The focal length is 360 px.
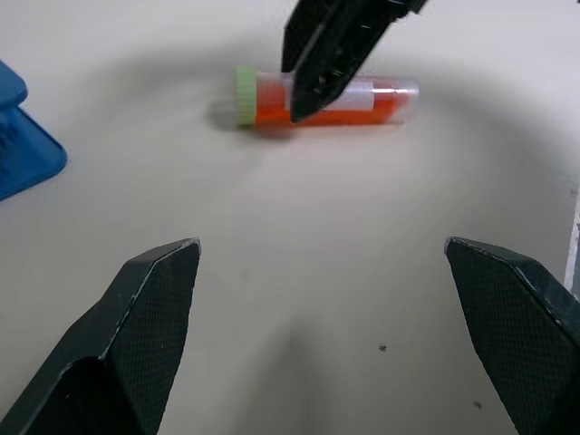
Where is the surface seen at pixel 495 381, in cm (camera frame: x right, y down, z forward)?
(4.5, 3.6, 7.8)

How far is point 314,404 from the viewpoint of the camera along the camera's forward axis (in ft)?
0.390

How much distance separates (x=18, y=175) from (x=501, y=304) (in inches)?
8.35

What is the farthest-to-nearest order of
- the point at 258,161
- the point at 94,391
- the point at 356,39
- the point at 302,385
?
the point at 258,161, the point at 356,39, the point at 302,385, the point at 94,391

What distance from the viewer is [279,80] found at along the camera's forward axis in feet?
0.680

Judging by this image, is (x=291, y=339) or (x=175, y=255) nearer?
(x=175, y=255)

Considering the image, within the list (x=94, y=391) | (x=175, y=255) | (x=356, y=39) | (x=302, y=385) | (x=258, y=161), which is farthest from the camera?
(x=258, y=161)

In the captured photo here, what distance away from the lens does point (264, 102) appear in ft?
0.676

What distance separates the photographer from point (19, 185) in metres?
0.176

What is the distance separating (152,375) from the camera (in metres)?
0.068

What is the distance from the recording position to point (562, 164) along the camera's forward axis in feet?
0.710

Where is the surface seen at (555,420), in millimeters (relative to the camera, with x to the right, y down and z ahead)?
(45, 34, 61)

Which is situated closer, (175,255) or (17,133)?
(175,255)

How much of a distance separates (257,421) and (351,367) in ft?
0.120

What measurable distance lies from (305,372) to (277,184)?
9.7 centimetres

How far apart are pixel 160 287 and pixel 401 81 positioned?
8.08 inches

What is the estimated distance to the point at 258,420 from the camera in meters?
0.114

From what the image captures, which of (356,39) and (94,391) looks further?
(356,39)

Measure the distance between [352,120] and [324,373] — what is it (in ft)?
0.505

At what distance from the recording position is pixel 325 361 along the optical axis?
5.07 inches

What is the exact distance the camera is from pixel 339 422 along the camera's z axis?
11.5cm

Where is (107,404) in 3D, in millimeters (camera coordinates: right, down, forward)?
(-30, 30, 58)

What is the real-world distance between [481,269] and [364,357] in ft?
0.205
